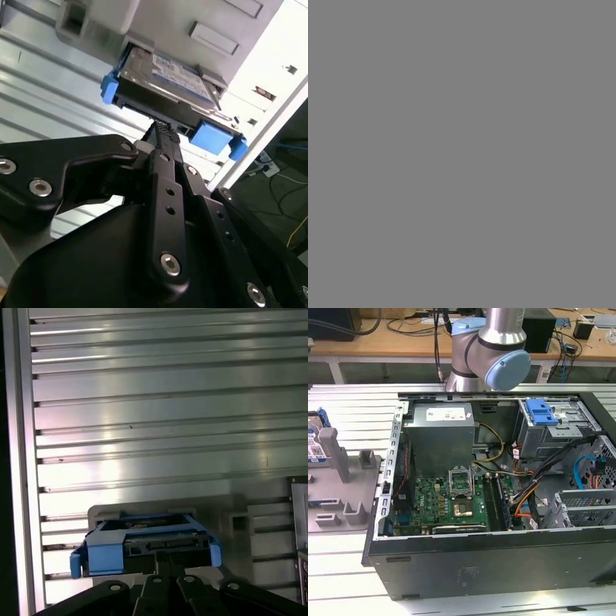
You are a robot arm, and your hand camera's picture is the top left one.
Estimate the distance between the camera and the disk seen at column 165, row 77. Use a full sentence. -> In camera coordinates, the disk seen at column 165, row 77 has a depth of 21.8cm.
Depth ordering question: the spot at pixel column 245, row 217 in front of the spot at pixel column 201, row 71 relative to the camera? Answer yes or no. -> Yes
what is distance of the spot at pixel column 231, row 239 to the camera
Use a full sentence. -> From the viewpoint of this photo, the spot at pixel column 231, row 239 is 8.9cm away.
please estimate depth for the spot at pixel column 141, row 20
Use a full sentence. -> In camera coordinates, the spot at pixel column 141, row 20 has a depth of 28.3cm.
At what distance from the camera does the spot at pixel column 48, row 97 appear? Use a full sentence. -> The image puts the spot at pixel column 48, row 97 at a depth of 34.2cm.
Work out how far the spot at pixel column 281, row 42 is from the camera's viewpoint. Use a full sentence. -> The spot at pixel column 281, row 42 appears at a camera distance of 30.3cm.
